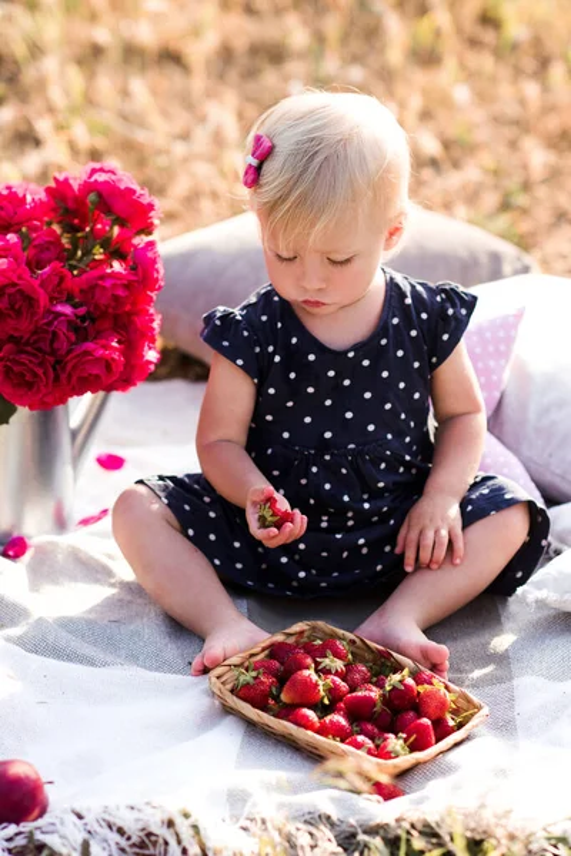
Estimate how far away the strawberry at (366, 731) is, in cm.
132.4
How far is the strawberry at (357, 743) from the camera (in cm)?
130.0
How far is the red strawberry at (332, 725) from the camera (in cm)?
130.9
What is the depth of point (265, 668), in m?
1.368
